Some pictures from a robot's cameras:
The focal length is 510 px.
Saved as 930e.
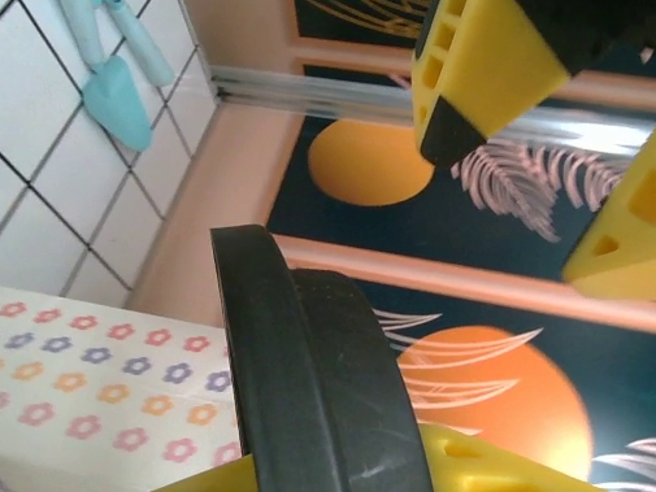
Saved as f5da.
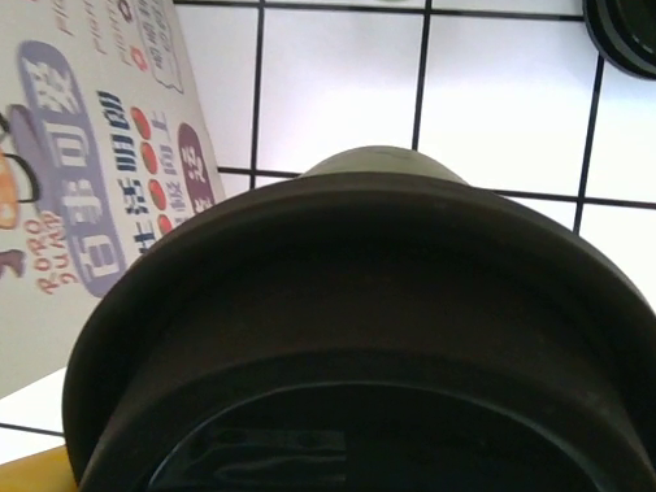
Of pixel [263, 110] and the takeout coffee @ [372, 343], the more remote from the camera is pixel [263, 110].
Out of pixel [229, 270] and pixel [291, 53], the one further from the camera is pixel [291, 53].
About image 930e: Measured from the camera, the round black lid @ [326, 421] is 5.6 cm away.
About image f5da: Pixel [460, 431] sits 6.1 cm from the camera.
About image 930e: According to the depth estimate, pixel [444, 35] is 17.2 cm from the camera.
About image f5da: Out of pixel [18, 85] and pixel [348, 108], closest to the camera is pixel [18, 85].
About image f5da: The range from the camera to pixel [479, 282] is 6.4 cm.
